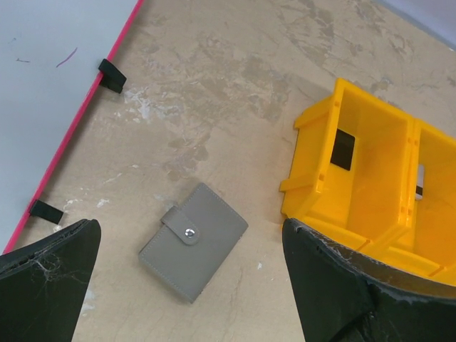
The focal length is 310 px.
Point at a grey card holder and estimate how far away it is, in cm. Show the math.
Pixel: (187, 249)
Edges: (162, 278), (224, 202)
Apparent span = sqrt((224 - 162)^2 + (278 - 202)^2) = 98 px
Real span ≈ 10.2 cm
Distance from the camera = focal length * real span / apparent span = 310 * 10.2 / 98 = 32.3 cm
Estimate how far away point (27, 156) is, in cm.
26.1
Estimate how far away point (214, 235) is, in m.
0.328
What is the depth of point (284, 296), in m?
0.360
